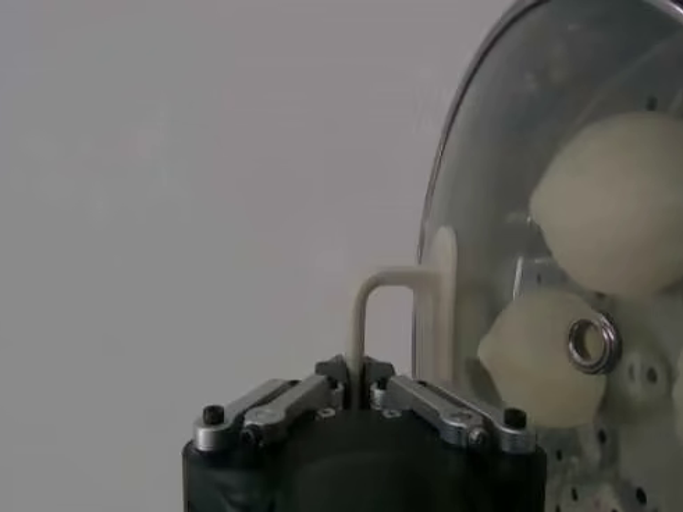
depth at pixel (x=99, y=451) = 45.3 centimetres
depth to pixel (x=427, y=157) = 50.8 centimetres
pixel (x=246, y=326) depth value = 47.0 centimetres
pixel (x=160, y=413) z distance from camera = 45.5 centimetres
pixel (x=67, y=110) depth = 47.3 centimetres
